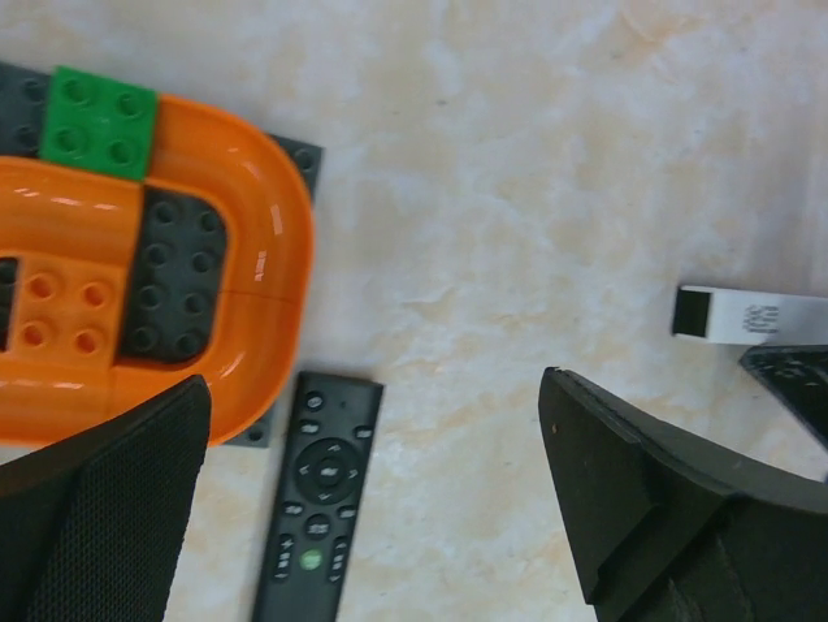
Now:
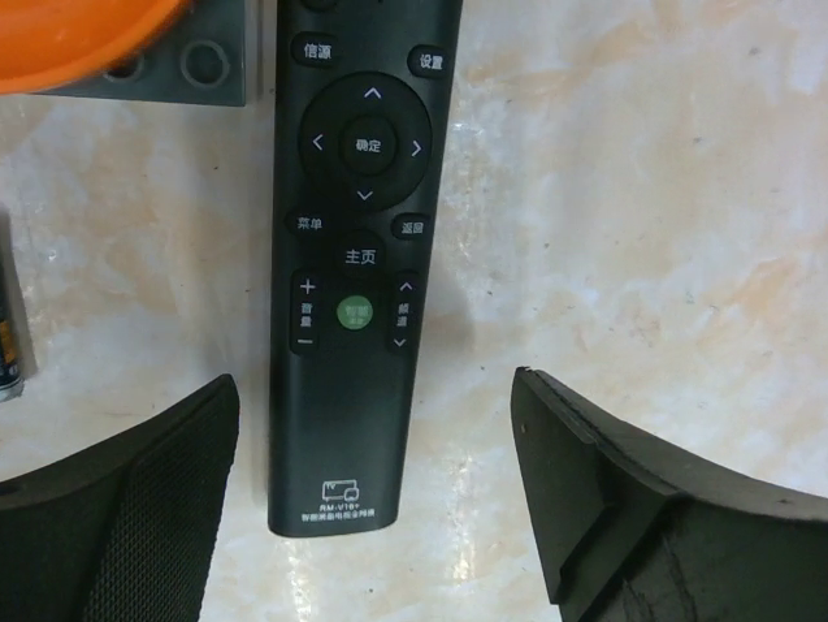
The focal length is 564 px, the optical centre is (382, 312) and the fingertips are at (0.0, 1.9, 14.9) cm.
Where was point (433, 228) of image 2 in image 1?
[358, 511]
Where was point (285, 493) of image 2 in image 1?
out of view
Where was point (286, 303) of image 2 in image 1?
[273, 552]
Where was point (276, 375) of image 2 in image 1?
[259, 593]
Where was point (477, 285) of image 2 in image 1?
[383, 542]
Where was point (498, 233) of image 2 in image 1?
[394, 512]
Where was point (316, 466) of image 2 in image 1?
out of view
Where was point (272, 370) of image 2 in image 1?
[257, 590]
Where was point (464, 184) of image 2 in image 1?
[377, 485]
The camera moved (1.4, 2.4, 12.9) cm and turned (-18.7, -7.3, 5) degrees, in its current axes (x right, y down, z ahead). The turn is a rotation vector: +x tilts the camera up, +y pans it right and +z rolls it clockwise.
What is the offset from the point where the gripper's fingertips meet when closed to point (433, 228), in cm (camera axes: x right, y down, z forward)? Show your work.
Same point in image 1: (358, 511)
Lens distortion: small
Without the rotation = (358, 511) rotated by (18.7, 7.3, -5) degrees = (439, 318)
Shift in y = 318 − 228 = 90 px
Pixels from centre = 318 − 312 = 6 px
Depth = (focal length × move down − pixels from centre × move ahead) / shift = (564 × 2.4 − 6 × 12.9) / 90 = (1353.6 − 77.4) / 90 = 1276.2 / 90 = 14.2 cm
Right of the camera = (x − centre x) × depth / focal length = (433 − 382) × 14.2 / 564 = 1.3 cm
Down from the camera = (y − centre y) × depth / focal length = (228 − 312) × 14.2 / 564 = -2.1 cm
From the fingertips = (right, down, depth) − fingertips = (1.3, -2.1, 14.2) − (0.0, 1.9, 14.9) = (1.3, -4.0, -0.7) cm
Between the fingers? no
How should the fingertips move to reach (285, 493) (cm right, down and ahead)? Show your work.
Same point in image 1: out of view, so can't triangulate
Depth by eye ≈ 15.6 cm
Right of the camera = (x − centre x) × depth / focal length = (285 − 382) × 15.6 / 564 = -2.7 cm
Down from the camera = (y − centre y) × depth / focal length = (493 − 312) × 15.6 / 564 = 5.0 cm
From the fingertips = (right, down, depth) − fingertips = (-2.7, 5.0, 15.6) − (0.0, 1.9, 14.9) = (-2.7, 3.1, 0.7) cm
Between the fingers? no
